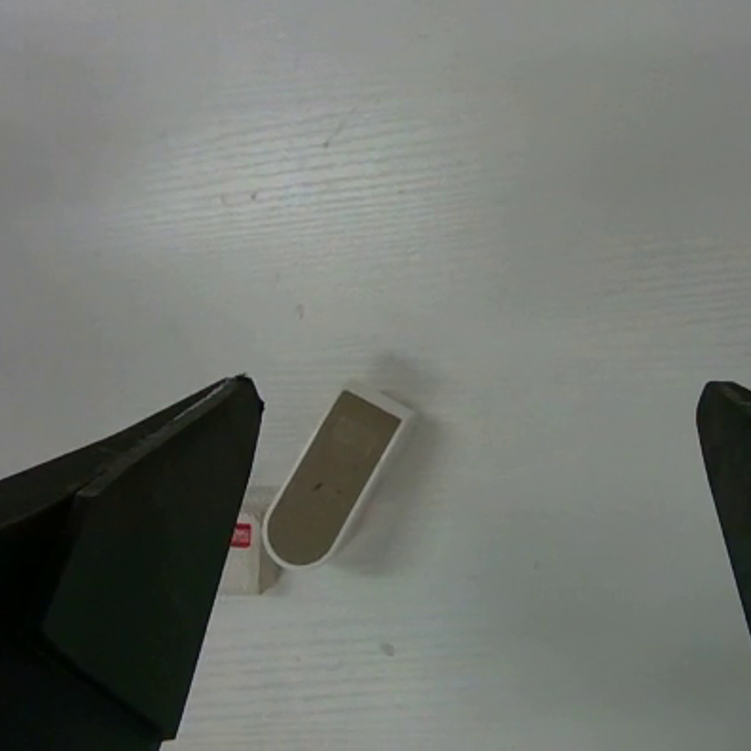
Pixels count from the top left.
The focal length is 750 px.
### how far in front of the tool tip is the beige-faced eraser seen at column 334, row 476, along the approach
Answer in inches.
Approx. 1.4 inches.

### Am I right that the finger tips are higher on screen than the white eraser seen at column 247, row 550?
Yes.

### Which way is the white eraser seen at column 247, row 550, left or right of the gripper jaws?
Left.

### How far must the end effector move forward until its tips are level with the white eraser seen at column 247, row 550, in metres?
Approx. 0.023 metres.

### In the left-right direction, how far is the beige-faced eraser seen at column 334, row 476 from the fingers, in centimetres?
Left by 4.6 centimetres.

